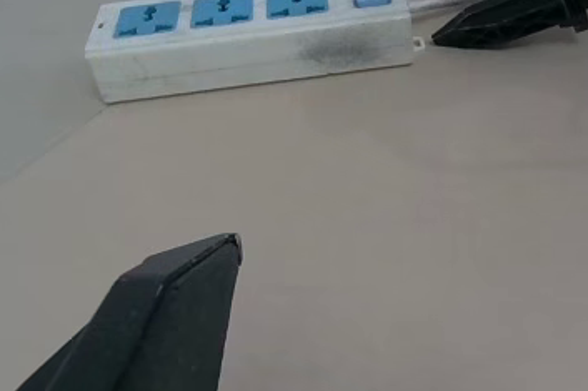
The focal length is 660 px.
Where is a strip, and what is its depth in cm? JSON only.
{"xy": [252, 32], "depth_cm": 34.7}
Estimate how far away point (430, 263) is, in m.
0.266
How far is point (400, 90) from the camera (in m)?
0.347
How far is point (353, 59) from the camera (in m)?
0.357
